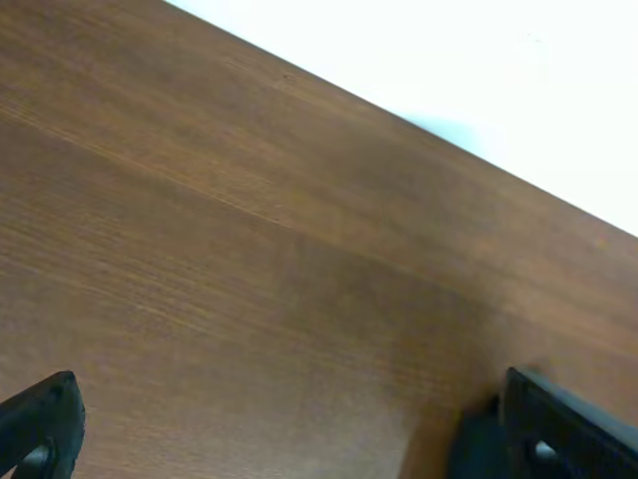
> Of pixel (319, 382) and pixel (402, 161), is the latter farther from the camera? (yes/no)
Yes.
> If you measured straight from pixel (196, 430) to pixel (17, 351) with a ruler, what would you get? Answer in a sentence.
It comes to 137 millimeters.
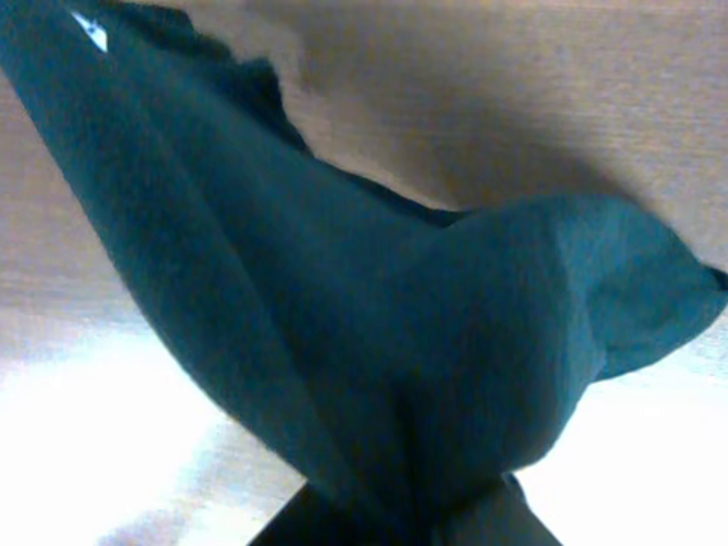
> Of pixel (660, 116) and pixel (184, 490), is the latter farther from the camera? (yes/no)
Yes.
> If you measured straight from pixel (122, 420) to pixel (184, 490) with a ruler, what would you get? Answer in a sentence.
It comes to 85 millimeters.
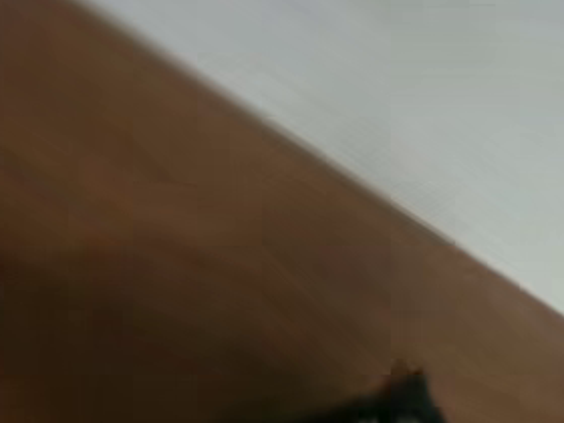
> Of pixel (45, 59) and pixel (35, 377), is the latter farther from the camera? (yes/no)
No.
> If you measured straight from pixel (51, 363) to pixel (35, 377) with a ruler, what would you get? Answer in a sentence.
It comes to 8 millimeters.
